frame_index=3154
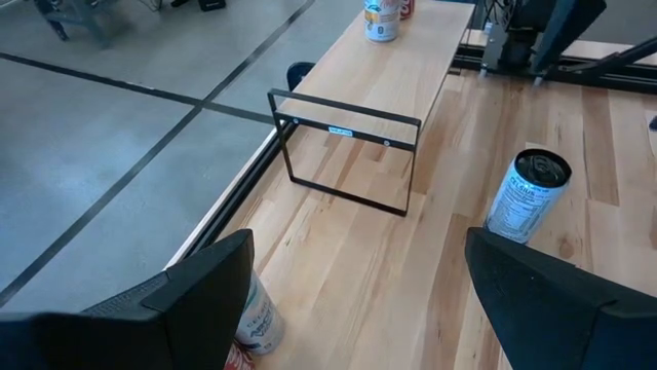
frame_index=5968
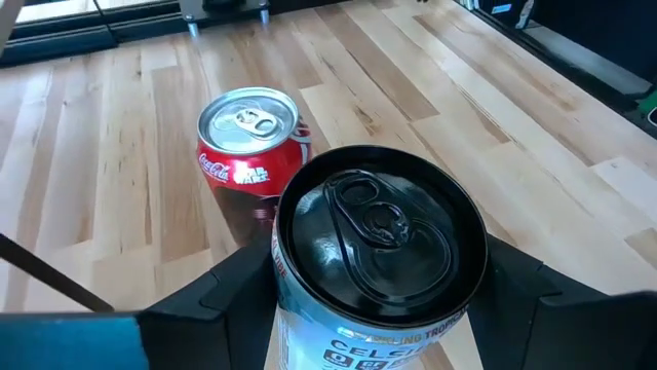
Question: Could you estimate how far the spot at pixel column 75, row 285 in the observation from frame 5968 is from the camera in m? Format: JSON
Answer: {"value_m": 0.196}

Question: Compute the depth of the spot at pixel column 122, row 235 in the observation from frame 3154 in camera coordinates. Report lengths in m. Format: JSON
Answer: {"value_m": 1.596}

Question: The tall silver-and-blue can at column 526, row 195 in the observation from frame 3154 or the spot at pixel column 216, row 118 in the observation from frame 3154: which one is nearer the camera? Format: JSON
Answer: {"value": "tall silver-and-blue can at column 526, row 195 in the observation from frame 3154"}

